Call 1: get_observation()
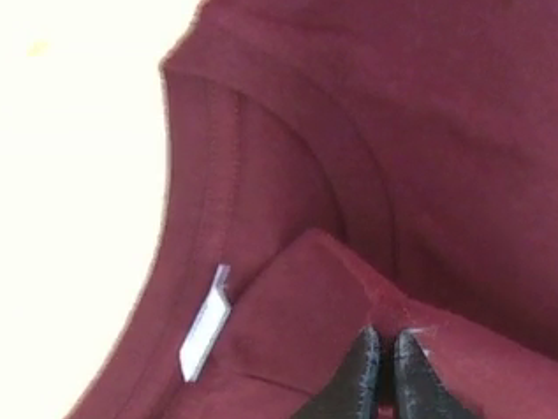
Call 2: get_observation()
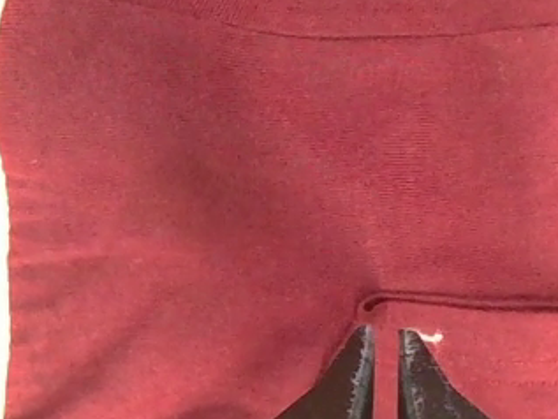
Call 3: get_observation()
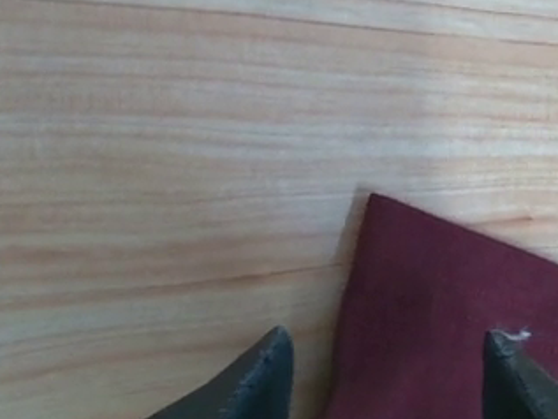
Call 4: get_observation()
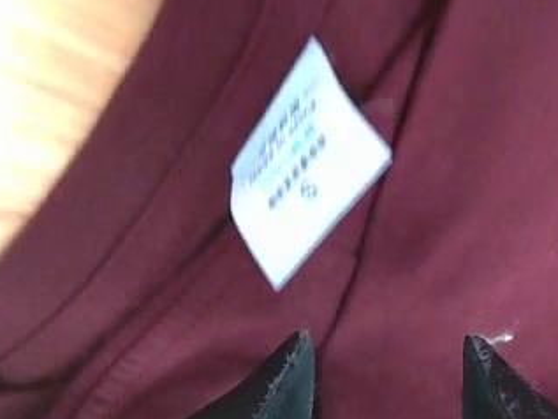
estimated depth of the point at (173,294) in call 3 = 0.146 meters
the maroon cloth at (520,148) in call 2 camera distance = 0.163 meters
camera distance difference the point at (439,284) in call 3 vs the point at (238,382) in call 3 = 0.049 meters
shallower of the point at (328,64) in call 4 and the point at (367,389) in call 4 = The point at (328,64) in call 4
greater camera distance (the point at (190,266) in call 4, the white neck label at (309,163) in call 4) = The point at (190,266) in call 4
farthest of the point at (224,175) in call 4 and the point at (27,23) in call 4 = The point at (224,175) in call 4
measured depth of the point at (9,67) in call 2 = 0.159 meters
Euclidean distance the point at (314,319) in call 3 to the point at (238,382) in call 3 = 0.045 meters
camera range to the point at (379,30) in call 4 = 0.129 meters
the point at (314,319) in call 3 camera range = 0.155 meters
